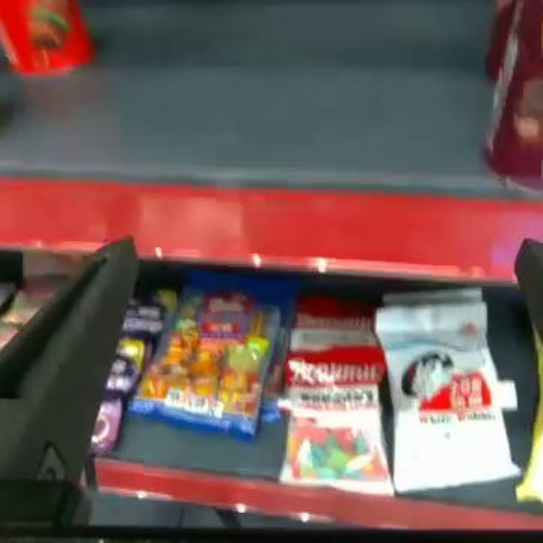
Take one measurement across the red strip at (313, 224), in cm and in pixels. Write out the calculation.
Real size ≈ 4.0 cm
Edge pixels: (311, 268), (315, 191)
Size in the image = √((315 − 311)² + (268 − 191)²) = 77 px
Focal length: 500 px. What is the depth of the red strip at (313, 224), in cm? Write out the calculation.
Depth = focal length × real size ÷ size in the image = 500 × 4.0 ÷ 77 = 26.0 cm
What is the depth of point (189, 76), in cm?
36.8
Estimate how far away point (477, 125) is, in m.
0.287
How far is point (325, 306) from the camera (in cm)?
71.4
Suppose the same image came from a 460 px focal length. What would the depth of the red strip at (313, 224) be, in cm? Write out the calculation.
Depth = focal length × real size ÷ size in the image = 460 × 4.0 ÷ 77 = 23.9 cm
